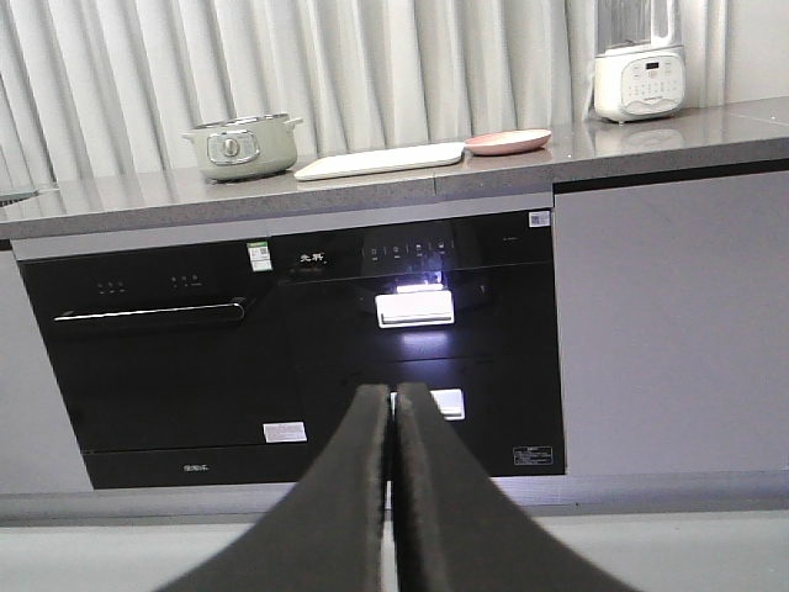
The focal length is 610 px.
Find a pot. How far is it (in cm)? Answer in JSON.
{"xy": [244, 147], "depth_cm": 143.0}
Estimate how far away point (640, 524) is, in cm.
140.6
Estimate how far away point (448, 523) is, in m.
0.072
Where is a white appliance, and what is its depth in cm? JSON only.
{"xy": [639, 62], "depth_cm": 146.9}
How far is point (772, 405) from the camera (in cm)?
128.6
